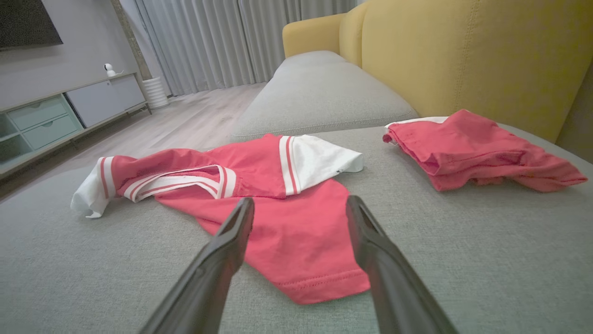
Is it the surface at column 379, row 30 or the surface at column 131, row 100 that's closer to the camera? Tell me briefly.
The surface at column 379, row 30 is in front.

Next: the surface at column 62, row 78 or the surface at column 378, row 263, which is closer to the camera? Tell me briefly.
The surface at column 378, row 263 is nearer.

Which has more distance from the camera: the surface at column 83, row 75 or the surface at column 127, row 214? Tell me briefly.
The farther one is the surface at column 83, row 75.

If I'm looking through this camera, how far away is the surface at column 305, row 282? (in cm) Tell me briefly.
17.3cm or so.

